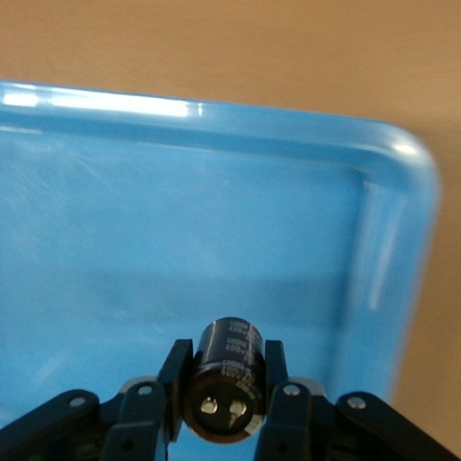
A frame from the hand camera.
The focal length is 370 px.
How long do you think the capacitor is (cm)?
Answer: 5.0
